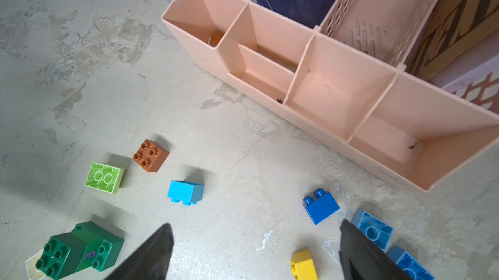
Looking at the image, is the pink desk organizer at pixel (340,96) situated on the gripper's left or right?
That's right.
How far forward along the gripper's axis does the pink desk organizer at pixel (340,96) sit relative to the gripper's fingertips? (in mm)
That'd be 160 millimeters.
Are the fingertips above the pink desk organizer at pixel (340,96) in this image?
No.
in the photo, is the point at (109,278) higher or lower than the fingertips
The point at (109,278) is lower in the photo.
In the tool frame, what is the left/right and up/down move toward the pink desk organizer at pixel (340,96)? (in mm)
Move the gripper 99 millimeters to the right and 21 millimeters up.
